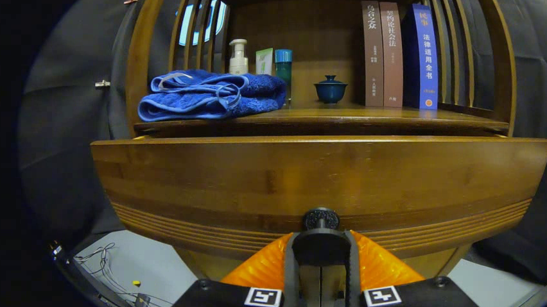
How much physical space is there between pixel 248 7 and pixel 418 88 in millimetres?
529

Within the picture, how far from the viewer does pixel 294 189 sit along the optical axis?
138 millimetres

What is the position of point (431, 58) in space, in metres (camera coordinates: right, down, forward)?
(0.284, -0.213, 0.274)

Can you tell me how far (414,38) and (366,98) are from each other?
18.5 centimetres

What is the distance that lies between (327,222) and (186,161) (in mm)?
111

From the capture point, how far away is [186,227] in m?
0.171

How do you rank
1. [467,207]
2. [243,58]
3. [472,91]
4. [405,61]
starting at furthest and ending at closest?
[243,58]
[405,61]
[472,91]
[467,207]

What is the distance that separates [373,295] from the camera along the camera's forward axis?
0.056m

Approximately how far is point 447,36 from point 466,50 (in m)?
0.127

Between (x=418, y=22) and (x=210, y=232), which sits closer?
(x=210, y=232)

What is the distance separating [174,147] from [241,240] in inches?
3.85

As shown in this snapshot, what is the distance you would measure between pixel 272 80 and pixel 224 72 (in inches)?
11.36

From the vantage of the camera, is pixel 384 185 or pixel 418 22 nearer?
pixel 384 185

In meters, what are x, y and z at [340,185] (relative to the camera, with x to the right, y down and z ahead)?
(0.043, 0.024, 0.131)

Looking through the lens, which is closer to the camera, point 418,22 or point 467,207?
point 467,207

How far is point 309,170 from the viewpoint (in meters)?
0.132

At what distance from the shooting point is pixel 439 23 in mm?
261

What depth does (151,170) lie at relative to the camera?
159 millimetres

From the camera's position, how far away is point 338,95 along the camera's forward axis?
0.412 m

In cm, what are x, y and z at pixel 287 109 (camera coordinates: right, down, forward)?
(1.9, -7.6, 31.1)

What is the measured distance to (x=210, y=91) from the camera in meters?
0.228

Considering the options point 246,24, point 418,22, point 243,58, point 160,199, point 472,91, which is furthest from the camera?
point 246,24

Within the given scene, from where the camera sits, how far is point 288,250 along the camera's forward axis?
11.2cm
